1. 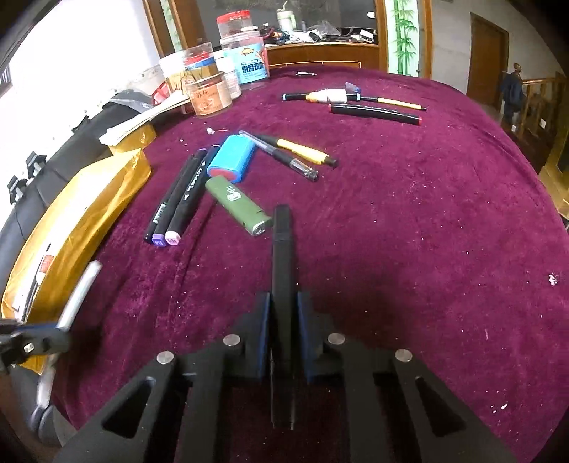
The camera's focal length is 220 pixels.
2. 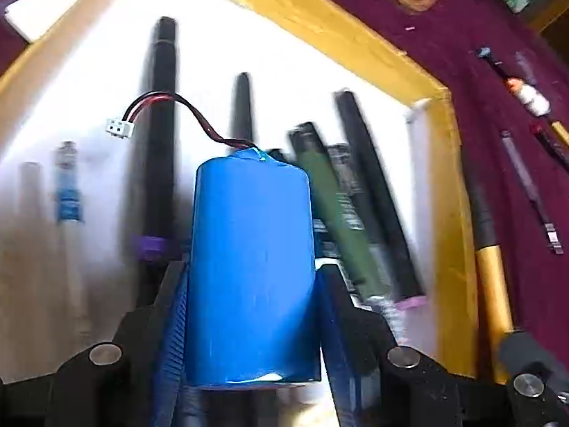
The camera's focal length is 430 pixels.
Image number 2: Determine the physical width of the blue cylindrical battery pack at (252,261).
Maybe 35 mm.
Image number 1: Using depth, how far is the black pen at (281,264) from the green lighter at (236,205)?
About 66 mm apart.
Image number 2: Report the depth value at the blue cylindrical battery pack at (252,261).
110 mm.
